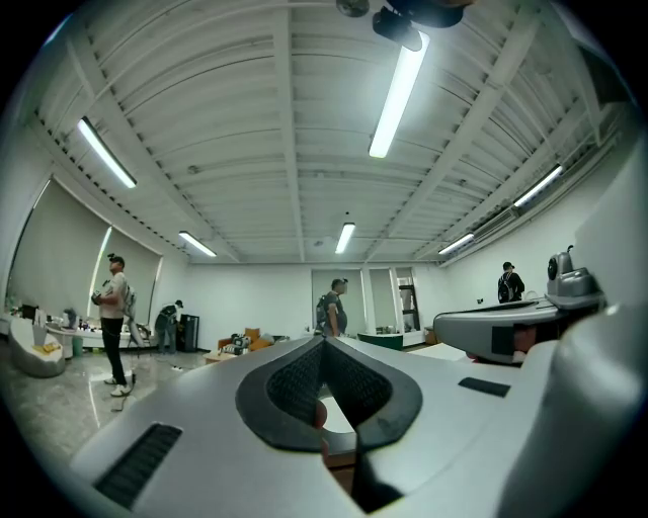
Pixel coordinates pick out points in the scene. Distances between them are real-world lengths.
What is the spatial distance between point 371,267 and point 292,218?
3.121m

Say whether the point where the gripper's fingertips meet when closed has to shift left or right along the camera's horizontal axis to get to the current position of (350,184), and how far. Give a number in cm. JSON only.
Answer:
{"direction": "right", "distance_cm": 37.7}

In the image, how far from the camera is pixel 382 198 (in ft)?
7.728

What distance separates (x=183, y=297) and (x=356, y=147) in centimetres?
573.4

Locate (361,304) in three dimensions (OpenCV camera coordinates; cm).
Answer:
(114.6, 134.2, 448.7)

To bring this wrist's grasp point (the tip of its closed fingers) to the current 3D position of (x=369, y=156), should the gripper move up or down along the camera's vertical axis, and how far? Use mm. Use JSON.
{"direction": "up", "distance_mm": 1338}

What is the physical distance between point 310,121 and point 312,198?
3.870ft

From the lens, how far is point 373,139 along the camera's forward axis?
3.788 feet

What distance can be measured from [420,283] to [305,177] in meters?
4.869

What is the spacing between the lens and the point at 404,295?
15.368 ft

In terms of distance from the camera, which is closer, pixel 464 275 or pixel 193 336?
pixel 193 336

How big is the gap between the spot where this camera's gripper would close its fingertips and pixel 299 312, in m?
4.278

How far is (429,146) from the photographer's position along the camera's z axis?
4.580 ft

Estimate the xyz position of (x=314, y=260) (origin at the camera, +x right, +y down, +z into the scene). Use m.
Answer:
(-0.295, 0.010, 4.475)

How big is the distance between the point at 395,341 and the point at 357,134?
421.5 cm

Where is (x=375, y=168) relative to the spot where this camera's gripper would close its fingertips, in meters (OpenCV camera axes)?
(0.668, -1.280, 1.690)

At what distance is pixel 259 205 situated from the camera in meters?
2.405

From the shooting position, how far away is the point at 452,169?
166.3 centimetres

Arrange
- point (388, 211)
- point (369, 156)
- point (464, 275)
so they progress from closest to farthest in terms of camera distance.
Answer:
1. point (369, 156)
2. point (388, 211)
3. point (464, 275)

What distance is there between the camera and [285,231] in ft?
10.507

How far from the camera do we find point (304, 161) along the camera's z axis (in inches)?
66.02

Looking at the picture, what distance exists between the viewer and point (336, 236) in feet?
11.507

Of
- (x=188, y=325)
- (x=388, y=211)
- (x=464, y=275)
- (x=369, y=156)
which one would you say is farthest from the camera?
(x=464, y=275)

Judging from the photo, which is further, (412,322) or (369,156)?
(412,322)

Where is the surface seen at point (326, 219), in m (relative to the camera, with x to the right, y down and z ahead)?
(0.041, -0.795, 2.875)

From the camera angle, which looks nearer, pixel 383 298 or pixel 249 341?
pixel 249 341

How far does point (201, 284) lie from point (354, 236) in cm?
467.7
